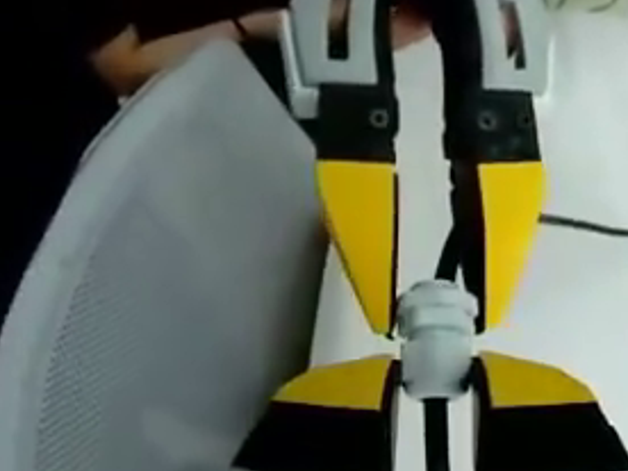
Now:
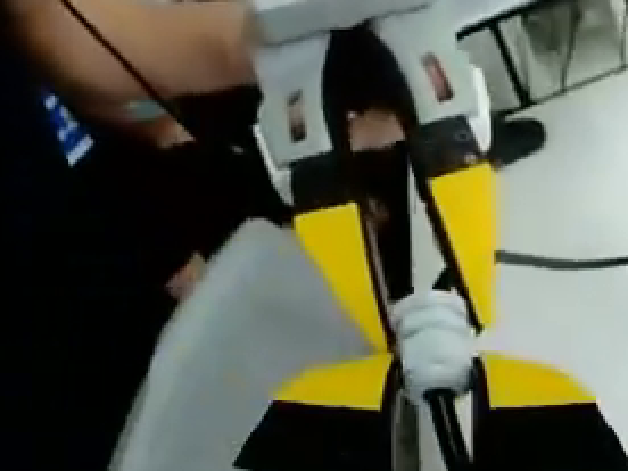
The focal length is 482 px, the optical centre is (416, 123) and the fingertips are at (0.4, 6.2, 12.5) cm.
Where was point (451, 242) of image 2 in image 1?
[485, 238]
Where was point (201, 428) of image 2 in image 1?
[120, 253]
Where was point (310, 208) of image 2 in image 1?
[339, 157]
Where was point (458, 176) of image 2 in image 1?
[511, 167]
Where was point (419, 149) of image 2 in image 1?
[474, 115]
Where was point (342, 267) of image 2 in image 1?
[360, 236]
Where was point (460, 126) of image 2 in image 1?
[525, 106]
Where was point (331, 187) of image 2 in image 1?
[363, 129]
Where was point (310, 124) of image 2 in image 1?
[356, 40]
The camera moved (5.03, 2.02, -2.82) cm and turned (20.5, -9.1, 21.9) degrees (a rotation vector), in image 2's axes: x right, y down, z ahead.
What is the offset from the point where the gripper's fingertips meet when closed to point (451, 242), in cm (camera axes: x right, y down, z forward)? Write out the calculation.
Match in image 1: (485, 238)
Lens distortion: small
Without the rotation = (485, 238) rotated by (-20.5, 9.1, -21.9) degrees = (667, 393)
Shift in x = 667 - 451 = 216 px
Pixels from centre = 667 - 416 = 251 px
Depth = (focal length * move right - pixels from centre * move ahead) / shift = (482 * 5.03 - 251 * (-2.82)) / 216 = (2424.46 - (-707.82)) / 216 = 3132.28 / 216 = 14.5 cm
Right of the camera = (x - centre x) * depth / focal length = (451 - 416) * 14.5 / 482 = 1.1 cm
Down from the camera = (y - centre y) * depth / focal length = (242 - 123) * 14.5 / 482 = 3.6 cm
From the fingertips = (right, down, depth) - fingertips = (1.1, 3.6, 14.5) - (0.4, 6.2, 12.5) = (0.7, -2.6, 2.0) cm
If I closed now, would that point be between the fingertips? no
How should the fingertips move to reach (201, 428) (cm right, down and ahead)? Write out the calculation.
Match in image 1: (120, 253)
Lens distortion: too large to triangulate
Depth by eye: about 23.2 cm
Right of the camera: about -13.3 cm
Down from the camera: about 18.8 cm
From the fingertips = (right, down, depth) - fingertips = (-13.3, 18.8, 23.2) - (0.4, 6.2, 12.5) = (-13.7, 12.6, 10.7) cm
If I closed now, would that point be between the fingertips? no
